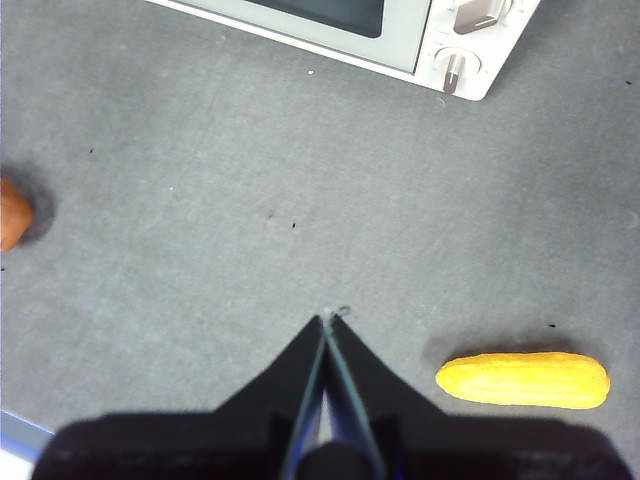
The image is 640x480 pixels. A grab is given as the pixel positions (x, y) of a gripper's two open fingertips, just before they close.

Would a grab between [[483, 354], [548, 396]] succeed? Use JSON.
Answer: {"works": false, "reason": "too_narrow"}

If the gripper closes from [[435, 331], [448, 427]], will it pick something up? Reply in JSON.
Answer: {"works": false, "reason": "off_balance"}

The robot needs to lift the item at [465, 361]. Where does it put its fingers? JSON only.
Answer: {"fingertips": [[515, 338], [515, 413]]}

